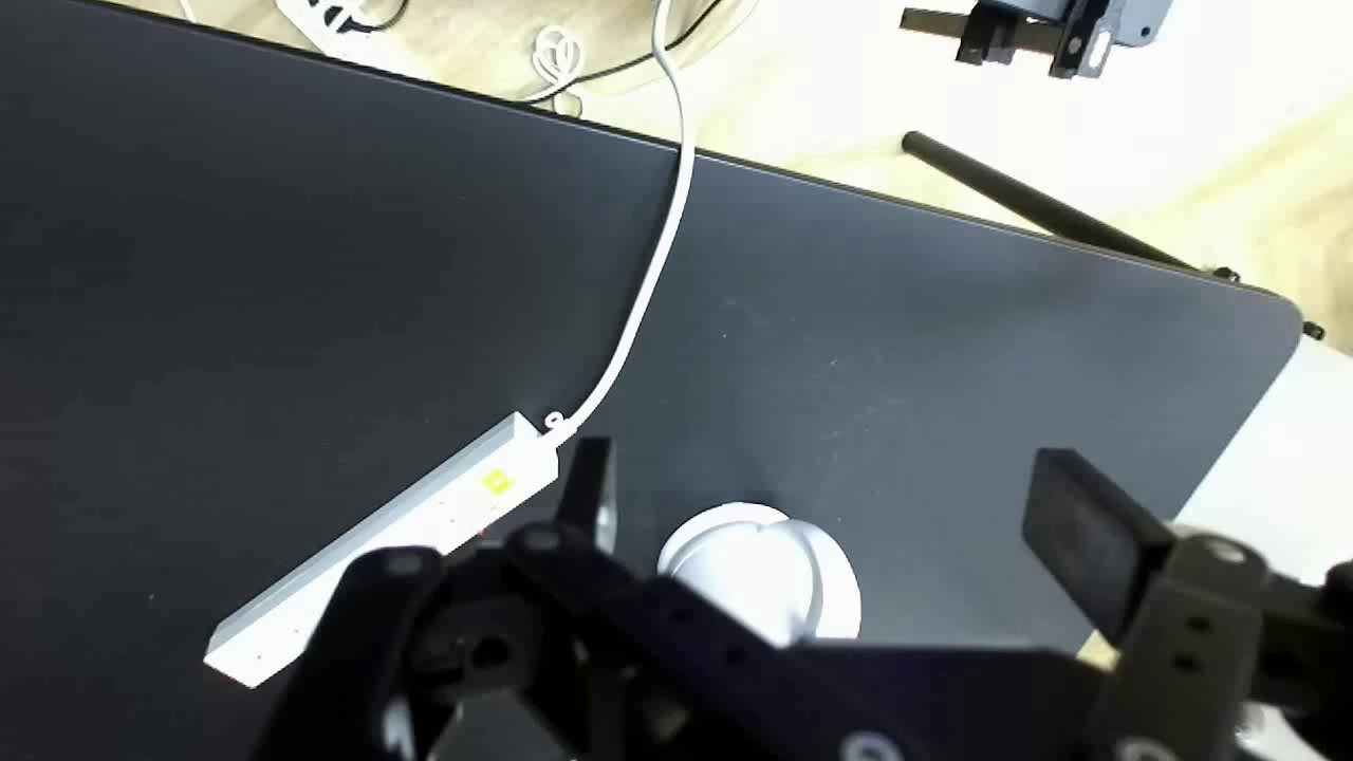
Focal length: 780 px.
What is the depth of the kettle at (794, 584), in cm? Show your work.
Actual span ~ 17.4 cm
Opposite edges: (689, 519), (861, 626)
Span in the image = sqrt((861 - 689)**2 + (626 - 519)**2) = 203 px
Depth = focal length * actual span / span in the image = 780 * 17.4 / 203 = 66.9 cm
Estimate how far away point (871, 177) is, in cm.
158.6
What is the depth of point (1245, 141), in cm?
171.4
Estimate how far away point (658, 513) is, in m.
0.68
